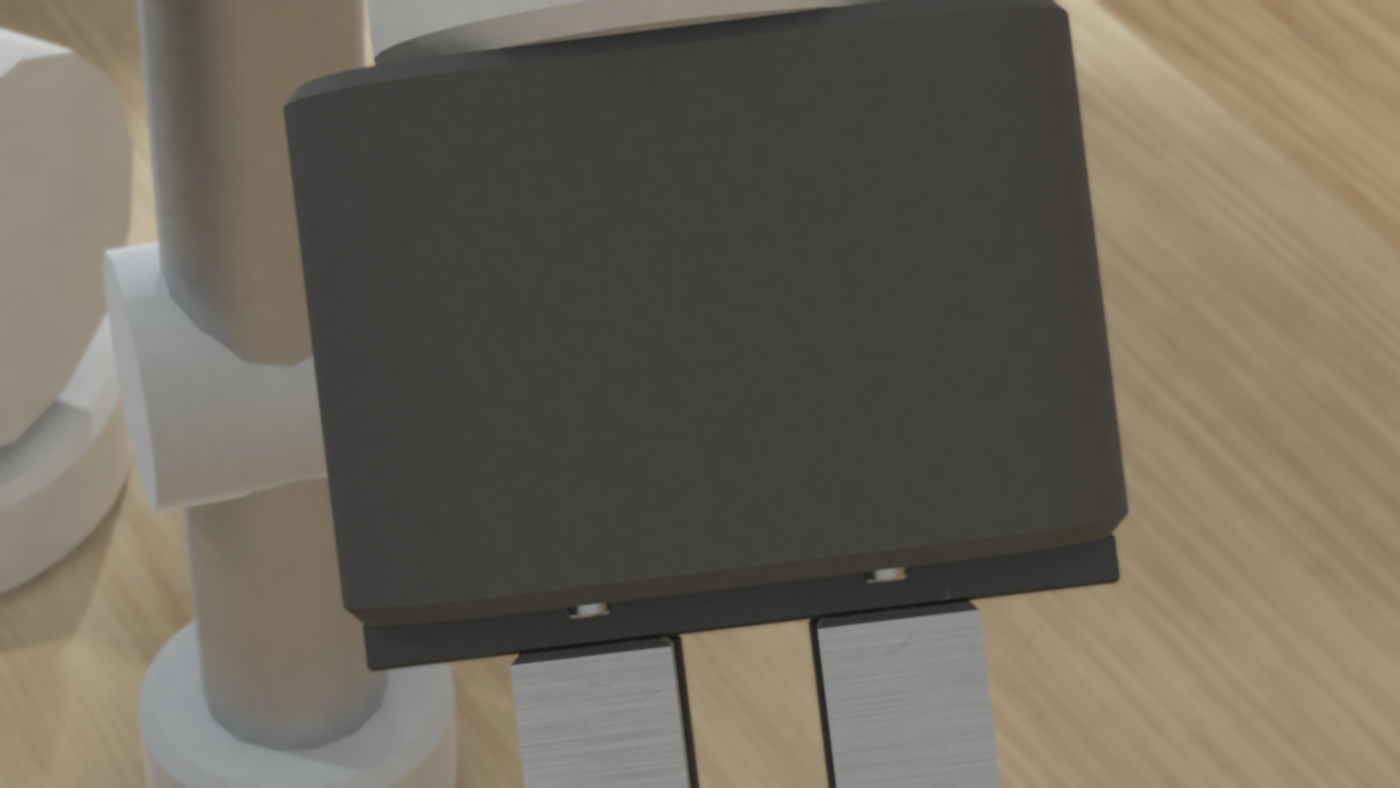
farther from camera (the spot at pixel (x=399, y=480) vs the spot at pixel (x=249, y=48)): The spot at pixel (x=249, y=48)
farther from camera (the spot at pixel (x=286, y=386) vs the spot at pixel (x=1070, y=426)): The spot at pixel (x=286, y=386)
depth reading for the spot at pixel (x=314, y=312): 36 cm
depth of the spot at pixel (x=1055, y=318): 36 cm
